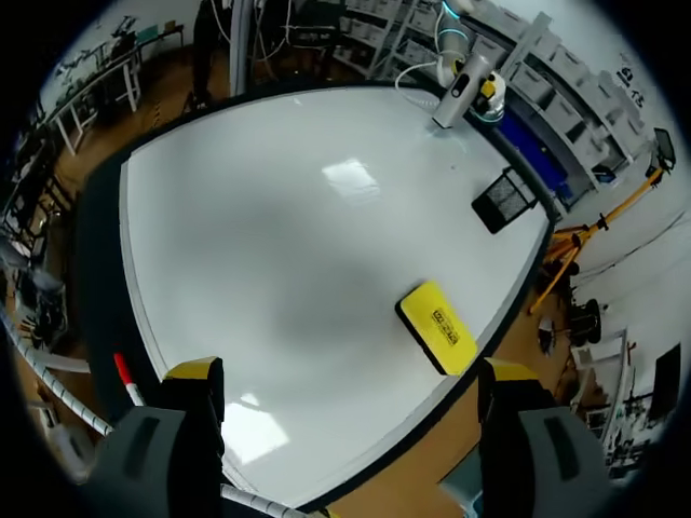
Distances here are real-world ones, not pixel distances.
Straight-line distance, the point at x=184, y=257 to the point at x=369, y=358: 24 cm.
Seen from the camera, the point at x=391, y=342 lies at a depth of 23 cm.
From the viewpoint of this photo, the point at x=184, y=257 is 21 cm away.
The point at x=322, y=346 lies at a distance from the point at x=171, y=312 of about 17 cm.
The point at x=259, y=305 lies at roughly 21 cm from the camera.
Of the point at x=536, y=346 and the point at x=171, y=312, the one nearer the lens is the point at x=171, y=312.
